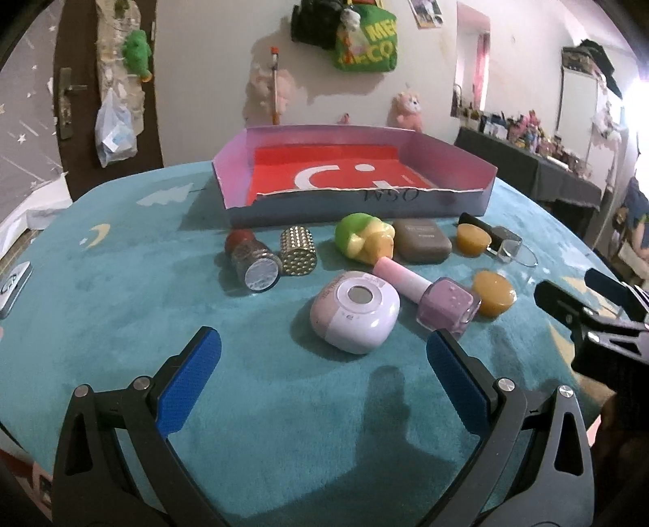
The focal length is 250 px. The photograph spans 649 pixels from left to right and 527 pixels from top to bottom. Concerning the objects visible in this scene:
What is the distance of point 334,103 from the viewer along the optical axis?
1.16m

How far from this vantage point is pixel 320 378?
11.8cm

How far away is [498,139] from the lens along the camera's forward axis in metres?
1.06

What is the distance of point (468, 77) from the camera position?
1078 millimetres

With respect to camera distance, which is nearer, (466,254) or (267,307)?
(267,307)

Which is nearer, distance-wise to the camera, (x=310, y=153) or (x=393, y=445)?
(x=393, y=445)

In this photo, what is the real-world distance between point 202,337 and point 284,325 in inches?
2.29

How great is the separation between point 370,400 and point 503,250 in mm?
168

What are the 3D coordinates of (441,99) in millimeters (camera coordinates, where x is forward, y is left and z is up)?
(1183, -729, 975)

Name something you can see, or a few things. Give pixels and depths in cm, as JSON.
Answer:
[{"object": "glitter jar", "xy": [254, 264], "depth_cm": 15.3}, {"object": "green-yellow toy", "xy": [362, 239], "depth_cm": 17.8}, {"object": "shallow pink box", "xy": [450, 199], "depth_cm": 24.3}, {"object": "studded gold cylinder", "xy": [298, 251], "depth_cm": 17.1}, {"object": "brown case", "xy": [422, 241], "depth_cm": 19.2}, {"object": "pink nail polish", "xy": [434, 300], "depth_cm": 13.8}]

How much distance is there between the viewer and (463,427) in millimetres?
90

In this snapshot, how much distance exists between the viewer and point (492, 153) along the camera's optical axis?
41.37 inches

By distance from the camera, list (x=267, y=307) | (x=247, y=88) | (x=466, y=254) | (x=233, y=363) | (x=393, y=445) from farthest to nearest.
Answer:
(x=247, y=88) > (x=466, y=254) > (x=267, y=307) > (x=233, y=363) > (x=393, y=445)

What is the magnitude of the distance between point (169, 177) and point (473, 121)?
1.68 m

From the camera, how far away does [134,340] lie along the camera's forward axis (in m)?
0.12

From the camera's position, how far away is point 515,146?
1.04 metres

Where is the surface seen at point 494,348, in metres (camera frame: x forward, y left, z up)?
(0.126, -0.111, -0.058)

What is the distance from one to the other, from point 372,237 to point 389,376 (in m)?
0.10
